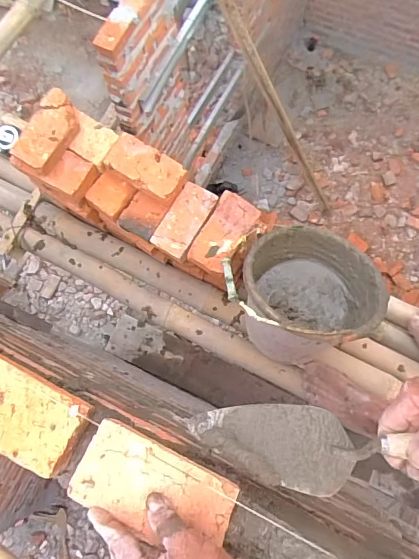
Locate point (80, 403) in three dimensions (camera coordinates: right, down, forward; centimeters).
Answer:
(-14.3, 13.7, 46.0)

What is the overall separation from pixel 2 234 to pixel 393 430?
3.323 ft

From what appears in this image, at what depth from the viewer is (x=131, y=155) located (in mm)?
878

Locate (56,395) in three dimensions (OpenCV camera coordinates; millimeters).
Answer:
(-166, 126, 452)

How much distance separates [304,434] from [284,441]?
0.082 feet

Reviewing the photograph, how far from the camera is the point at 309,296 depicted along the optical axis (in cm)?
94.0

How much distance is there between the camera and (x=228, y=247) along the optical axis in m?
0.821

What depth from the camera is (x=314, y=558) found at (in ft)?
1.427

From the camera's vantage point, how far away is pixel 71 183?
2.854 ft

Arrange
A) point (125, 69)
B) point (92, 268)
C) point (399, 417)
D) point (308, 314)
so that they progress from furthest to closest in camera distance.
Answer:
point (125, 69) → point (92, 268) → point (308, 314) → point (399, 417)

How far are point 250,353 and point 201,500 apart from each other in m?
0.576

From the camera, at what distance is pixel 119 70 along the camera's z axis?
1.651 m

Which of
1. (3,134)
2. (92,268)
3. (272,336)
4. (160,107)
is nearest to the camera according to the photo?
(272,336)

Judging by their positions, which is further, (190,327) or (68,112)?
(190,327)

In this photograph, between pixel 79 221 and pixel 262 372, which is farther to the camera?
pixel 79 221

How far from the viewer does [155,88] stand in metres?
2.041

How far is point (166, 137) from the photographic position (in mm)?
2374

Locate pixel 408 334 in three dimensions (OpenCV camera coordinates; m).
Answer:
(0.488, 0.134, 1.020)

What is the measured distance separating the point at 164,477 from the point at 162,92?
6.891 ft

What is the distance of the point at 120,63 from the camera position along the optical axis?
1635mm

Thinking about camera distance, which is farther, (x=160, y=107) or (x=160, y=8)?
(x=160, y=107)

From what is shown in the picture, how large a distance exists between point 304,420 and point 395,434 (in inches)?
3.88

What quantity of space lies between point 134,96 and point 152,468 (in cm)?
180.4
